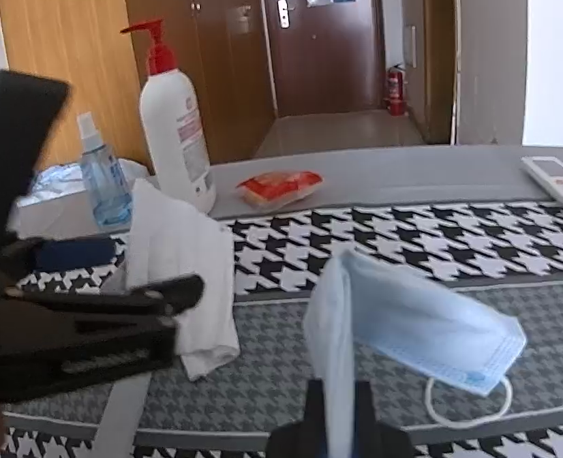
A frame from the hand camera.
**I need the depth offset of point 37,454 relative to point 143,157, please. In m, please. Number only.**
-1.312

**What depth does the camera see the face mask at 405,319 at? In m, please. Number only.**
0.137

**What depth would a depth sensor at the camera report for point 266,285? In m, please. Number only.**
0.294

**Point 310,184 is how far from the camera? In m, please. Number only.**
0.395

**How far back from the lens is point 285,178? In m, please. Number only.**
0.395

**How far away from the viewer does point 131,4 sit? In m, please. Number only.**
1.263

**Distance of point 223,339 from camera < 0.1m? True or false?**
false

